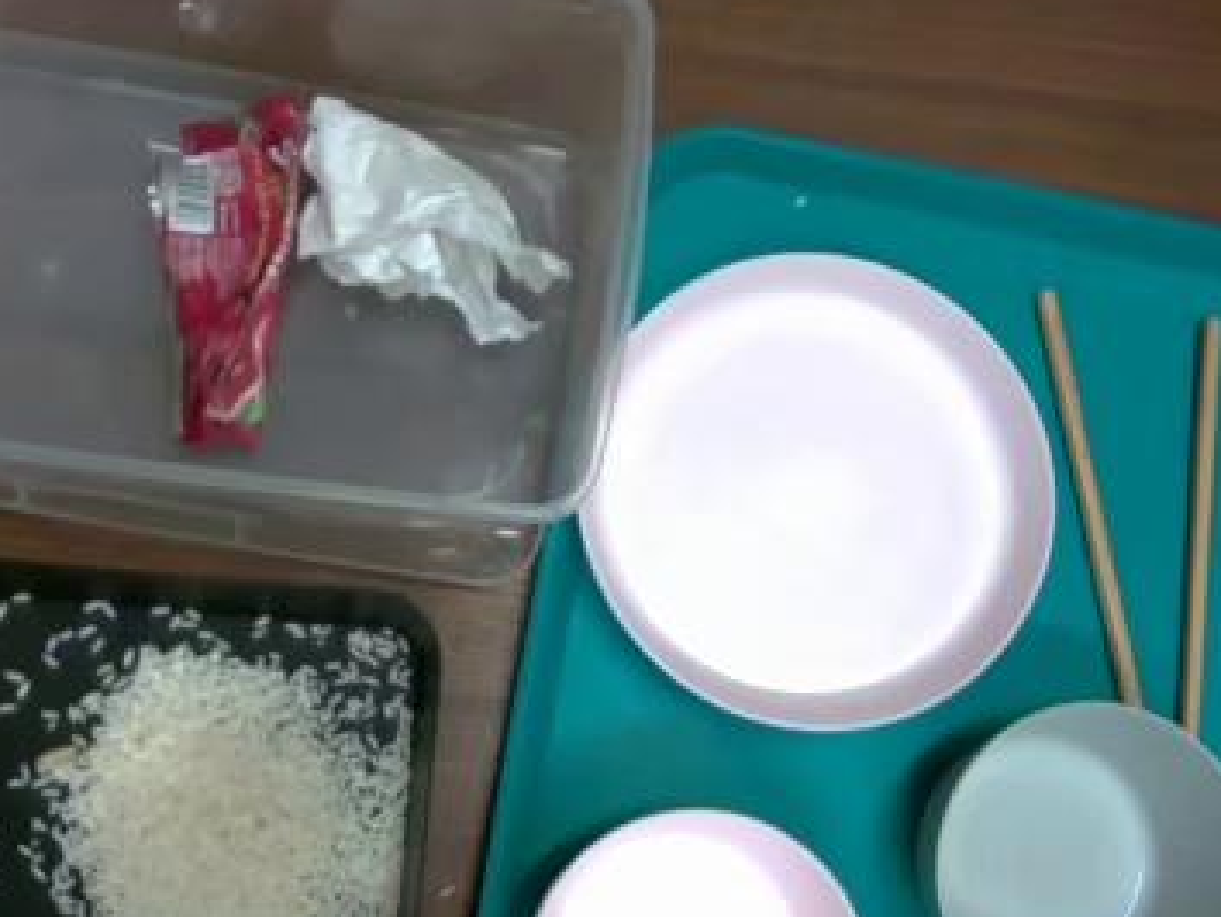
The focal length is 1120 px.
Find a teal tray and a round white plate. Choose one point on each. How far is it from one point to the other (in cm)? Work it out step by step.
Teal tray: at (622, 749), depth ≈ 43.7 cm
Round white plate: at (822, 508), depth ≈ 44.8 cm
Difference across the image ≈ 12.5 cm
Depth difference = 44.8 − 43.7 = 1.1 cm
Distance = √(difference across the image² + depth difference²) = √(12.5² + 1.1²) = 12.5 cm
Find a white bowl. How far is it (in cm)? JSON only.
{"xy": [1088, 839], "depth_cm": 43.7}
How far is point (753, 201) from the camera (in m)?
0.464
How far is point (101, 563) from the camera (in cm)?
43.4
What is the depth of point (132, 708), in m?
0.428
